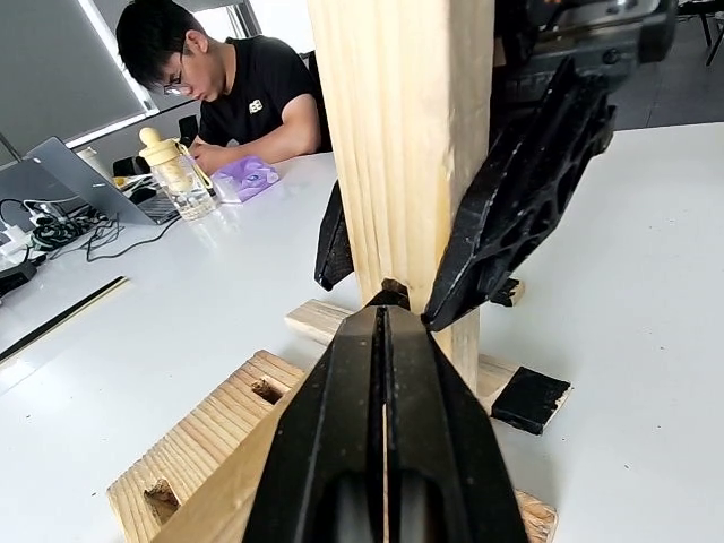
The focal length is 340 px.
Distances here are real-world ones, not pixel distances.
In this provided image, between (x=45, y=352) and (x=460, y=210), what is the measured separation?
592 mm

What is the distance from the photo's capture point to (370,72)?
3.77 inches

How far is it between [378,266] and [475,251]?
0.04 meters

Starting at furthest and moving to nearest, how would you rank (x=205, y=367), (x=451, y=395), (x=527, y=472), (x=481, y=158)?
(x=205, y=367)
(x=527, y=472)
(x=481, y=158)
(x=451, y=395)

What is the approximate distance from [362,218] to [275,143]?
929 mm

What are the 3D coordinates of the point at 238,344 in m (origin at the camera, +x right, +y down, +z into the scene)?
(-0.136, 0.050, 0.343)

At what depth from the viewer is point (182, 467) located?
0.21 m

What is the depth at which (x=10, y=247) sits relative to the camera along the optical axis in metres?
1.01

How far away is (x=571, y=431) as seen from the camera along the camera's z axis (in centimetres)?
18.8

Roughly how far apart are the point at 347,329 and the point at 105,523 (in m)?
0.27

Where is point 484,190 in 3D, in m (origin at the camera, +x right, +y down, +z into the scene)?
(0.032, -0.030, 0.100)

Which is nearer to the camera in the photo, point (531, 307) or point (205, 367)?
point (531, 307)

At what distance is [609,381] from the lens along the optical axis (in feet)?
0.67

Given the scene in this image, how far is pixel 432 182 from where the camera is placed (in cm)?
9.7

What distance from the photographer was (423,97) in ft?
0.29

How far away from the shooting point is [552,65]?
114mm

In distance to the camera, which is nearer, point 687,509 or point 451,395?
point 451,395

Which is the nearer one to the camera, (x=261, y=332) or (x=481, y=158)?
(x=481, y=158)

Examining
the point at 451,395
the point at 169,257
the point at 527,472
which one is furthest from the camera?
the point at 169,257

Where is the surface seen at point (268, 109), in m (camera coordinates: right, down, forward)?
(-0.310, -0.544, 1.011)

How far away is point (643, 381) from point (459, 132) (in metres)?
0.19

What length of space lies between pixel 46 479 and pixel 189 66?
3.316ft

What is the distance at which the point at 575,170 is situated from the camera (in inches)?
4.52
